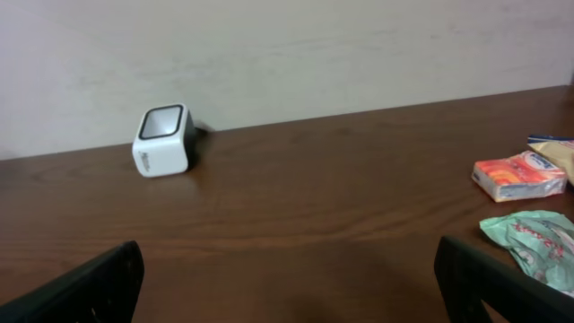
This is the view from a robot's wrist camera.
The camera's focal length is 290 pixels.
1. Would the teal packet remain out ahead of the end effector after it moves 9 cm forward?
yes
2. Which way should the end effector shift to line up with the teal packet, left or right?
right
